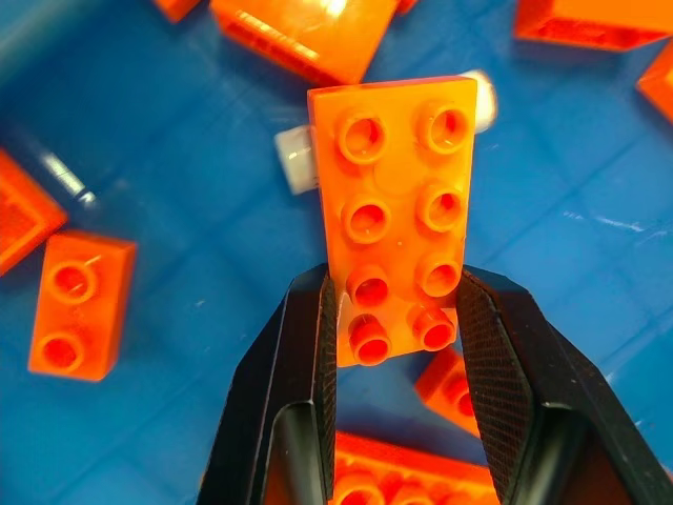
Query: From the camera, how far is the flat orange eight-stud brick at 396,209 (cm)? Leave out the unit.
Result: 8.8
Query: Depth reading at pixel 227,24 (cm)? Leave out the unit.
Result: 8.3
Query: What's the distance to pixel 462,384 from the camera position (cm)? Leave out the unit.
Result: 10.7
